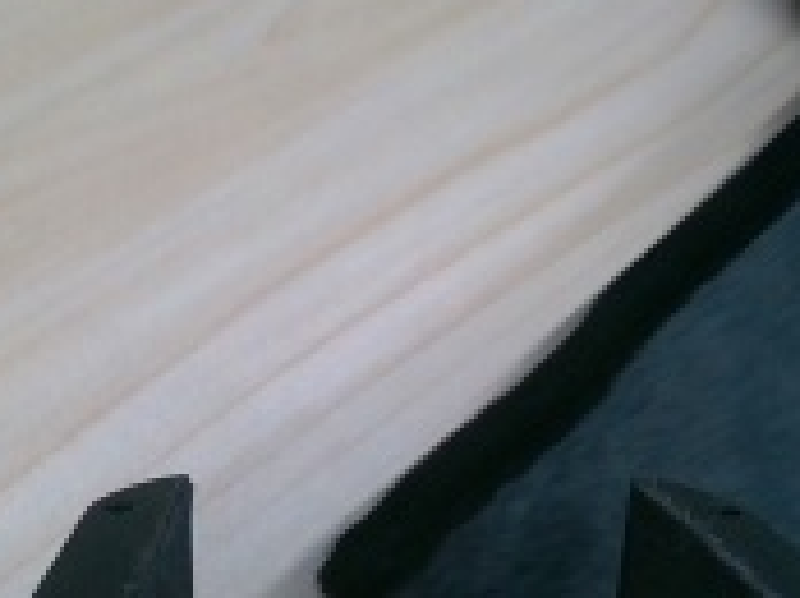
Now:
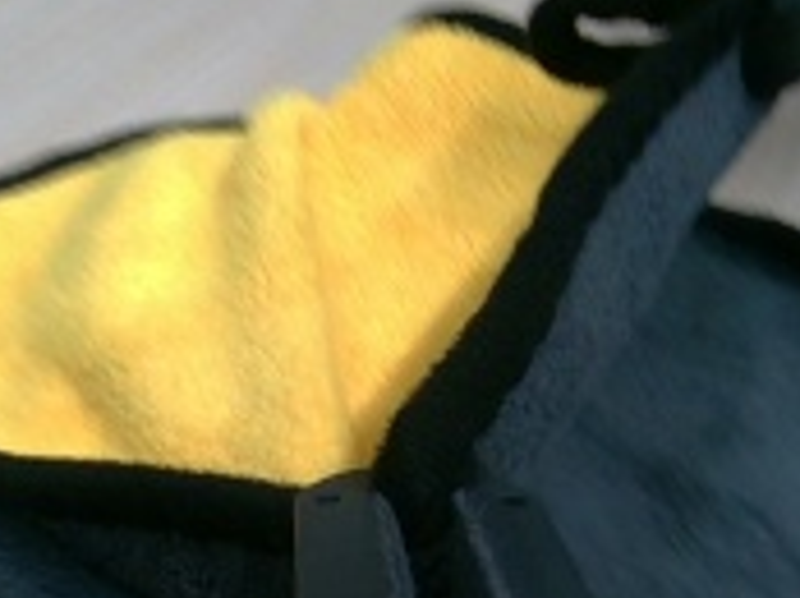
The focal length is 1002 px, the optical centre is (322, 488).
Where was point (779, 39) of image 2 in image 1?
moved
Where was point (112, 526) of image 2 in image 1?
moved
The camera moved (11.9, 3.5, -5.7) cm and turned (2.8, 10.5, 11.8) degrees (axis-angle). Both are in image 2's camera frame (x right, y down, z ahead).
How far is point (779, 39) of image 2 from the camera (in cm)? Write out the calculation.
Match in image 1: it moved, so can't triangulate
Estimated depth ≈ 18.0 cm
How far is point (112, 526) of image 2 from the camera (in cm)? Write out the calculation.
Match in image 1: it moved, so can't triangulate
Estimated depth ≈ 16.8 cm
